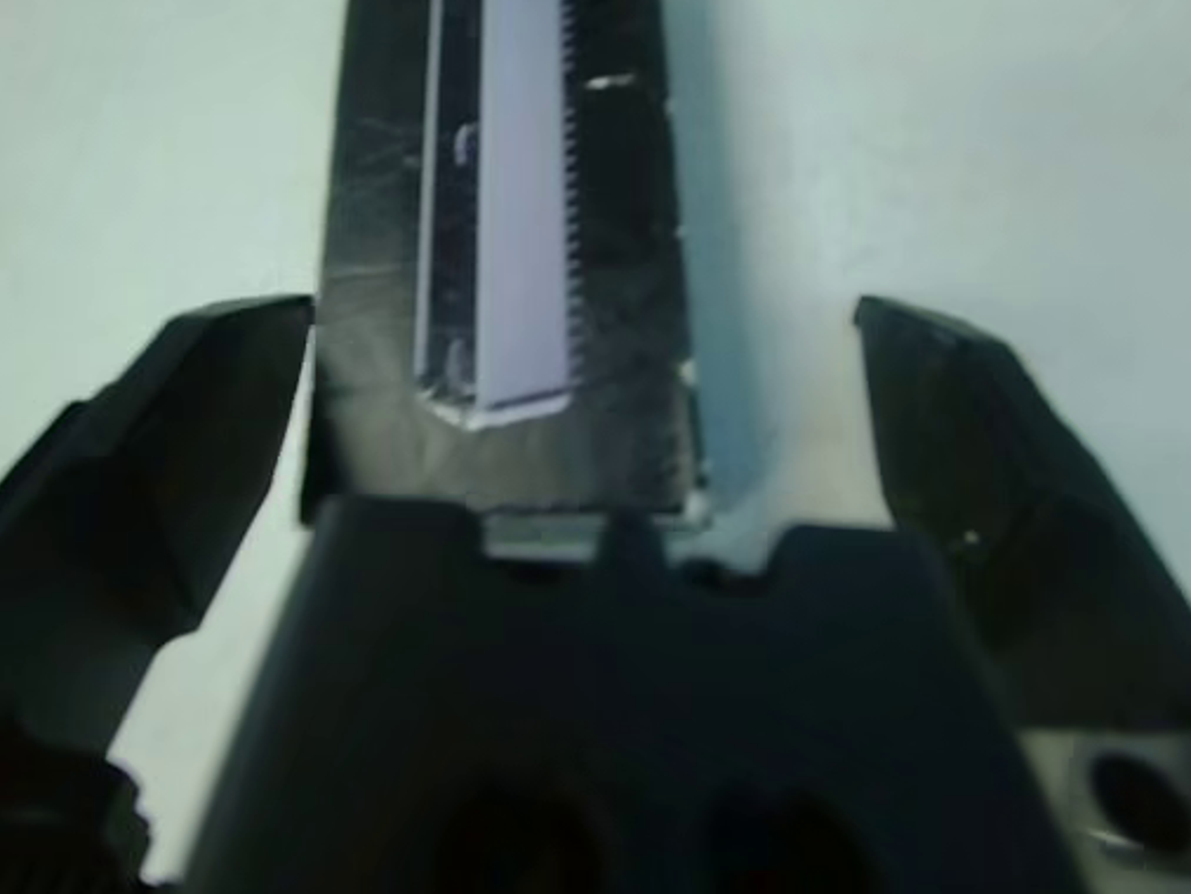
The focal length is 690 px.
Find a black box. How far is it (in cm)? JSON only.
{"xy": [504, 370], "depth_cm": 10.3}
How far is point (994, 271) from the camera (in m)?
0.120
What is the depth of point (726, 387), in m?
0.124
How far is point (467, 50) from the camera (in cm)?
12.3
